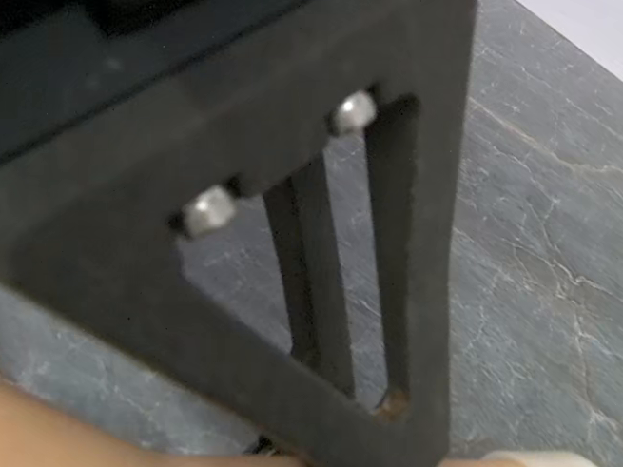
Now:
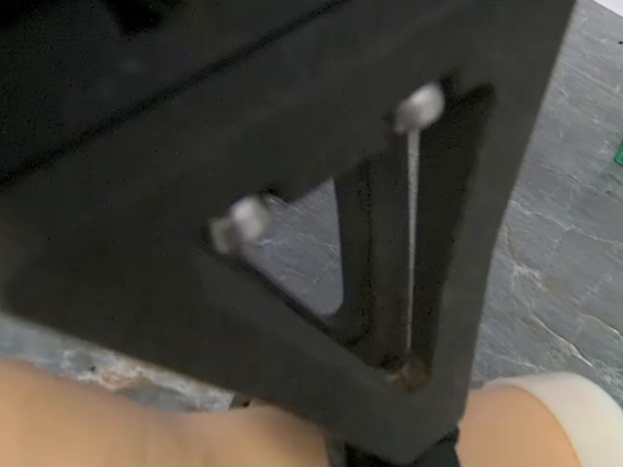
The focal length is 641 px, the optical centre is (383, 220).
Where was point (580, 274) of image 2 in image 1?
out of view
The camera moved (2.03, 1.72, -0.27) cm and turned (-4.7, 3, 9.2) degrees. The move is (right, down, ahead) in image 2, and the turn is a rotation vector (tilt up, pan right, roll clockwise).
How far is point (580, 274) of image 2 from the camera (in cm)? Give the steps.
Same point in image 1: out of view, so can't triangulate
Depth ~ 24.1 cm
